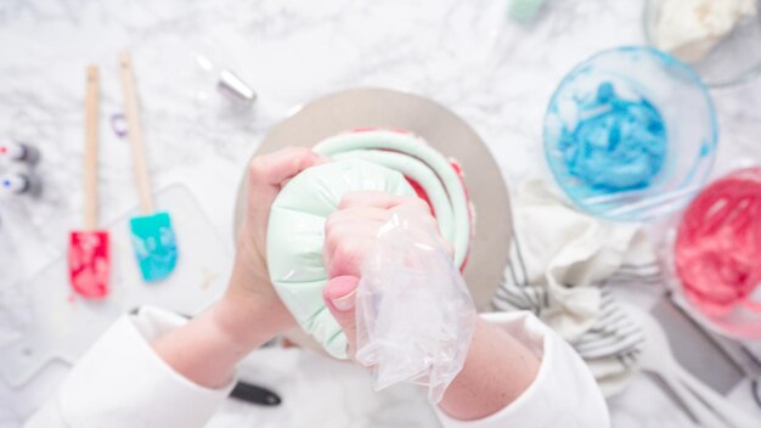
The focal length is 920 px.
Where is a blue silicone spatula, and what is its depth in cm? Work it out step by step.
Pixel: (148, 223)
Edges: (122, 52), (161, 279)
Size in the image = sqrt((161 - 122)^2 + (279 - 52)^2) = 230 px
True size: about 25.3 cm
Distance = focal length * true size / size in the image = 920 * 25.3 / 230 = 101.2 cm
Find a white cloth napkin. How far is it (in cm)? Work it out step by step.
Pixel: (576, 279)
Edges: (525, 181), (630, 373)
Size in the image = sqrt((630 - 525)^2 + (373 - 181)^2) = 219 px
True size: about 23.3 cm
Distance = focal length * true size / size in the image = 920 * 23.3 / 219 = 97.9 cm
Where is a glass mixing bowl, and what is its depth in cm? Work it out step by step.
Pixel: (631, 134)
Edges: (574, 202), (687, 66)
Size in the image = sqrt((687 - 574)^2 + (202 - 66)^2) = 177 px
True size: about 19.8 cm
Distance = focal length * true size / size in the image = 920 * 19.8 / 177 = 102.9 cm
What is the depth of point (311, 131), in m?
0.94
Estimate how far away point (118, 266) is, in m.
1.02
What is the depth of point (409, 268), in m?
0.65
